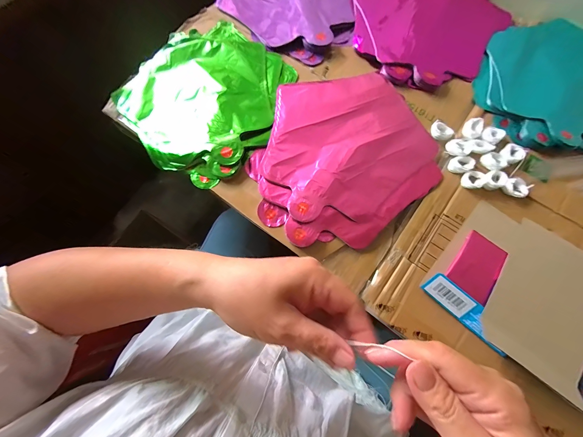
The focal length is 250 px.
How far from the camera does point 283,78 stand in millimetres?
407

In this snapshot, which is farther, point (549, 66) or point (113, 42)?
point (113, 42)

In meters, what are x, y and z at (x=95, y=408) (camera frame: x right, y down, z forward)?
(-0.148, 0.143, 0.192)

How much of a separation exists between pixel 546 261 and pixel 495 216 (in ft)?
0.245

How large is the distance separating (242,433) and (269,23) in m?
0.576

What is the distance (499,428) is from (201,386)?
236mm

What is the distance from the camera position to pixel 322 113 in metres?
0.375

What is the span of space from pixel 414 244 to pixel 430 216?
0.045 meters

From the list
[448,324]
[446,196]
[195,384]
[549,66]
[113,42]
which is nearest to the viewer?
[195,384]

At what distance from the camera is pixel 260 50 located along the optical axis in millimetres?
421

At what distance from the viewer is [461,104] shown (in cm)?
39.4

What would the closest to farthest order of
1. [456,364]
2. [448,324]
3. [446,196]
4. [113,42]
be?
[456,364]
[448,324]
[446,196]
[113,42]

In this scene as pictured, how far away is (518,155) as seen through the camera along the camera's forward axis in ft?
1.152

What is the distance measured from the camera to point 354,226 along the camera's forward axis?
330mm

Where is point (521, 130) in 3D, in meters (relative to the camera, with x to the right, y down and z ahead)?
(0.332, -0.126, 0.368)

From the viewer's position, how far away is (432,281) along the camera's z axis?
0.300 m

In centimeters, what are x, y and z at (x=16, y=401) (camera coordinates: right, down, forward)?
(-20.0, 13.3, 18.5)

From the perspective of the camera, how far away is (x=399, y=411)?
0.171m

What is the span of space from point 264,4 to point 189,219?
2.756ft

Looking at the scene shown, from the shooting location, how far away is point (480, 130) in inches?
14.28

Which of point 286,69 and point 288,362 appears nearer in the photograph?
point 288,362

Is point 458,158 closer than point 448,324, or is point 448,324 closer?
point 448,324

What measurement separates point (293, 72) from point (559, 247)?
44.0 cm
